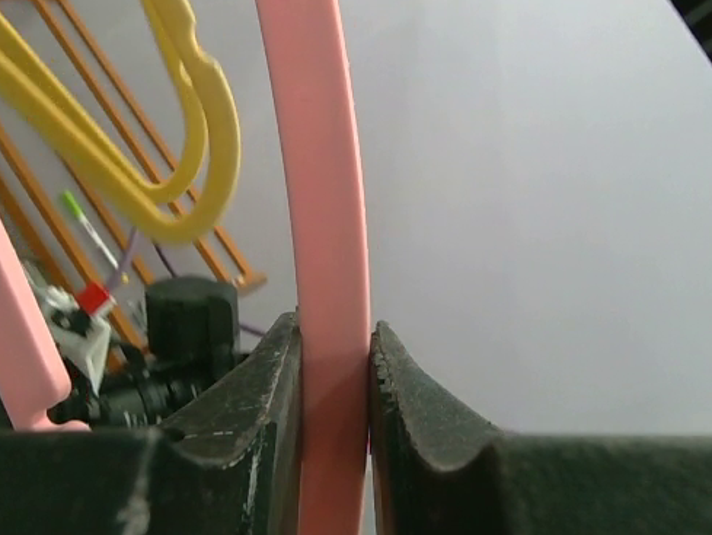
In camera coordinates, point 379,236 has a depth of 81.2 cm.
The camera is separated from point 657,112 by 75.4 cm.
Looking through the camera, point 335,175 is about 11.5 cm away.
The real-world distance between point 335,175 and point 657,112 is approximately 77.8 cm.
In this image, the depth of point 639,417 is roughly 78.7 cm.
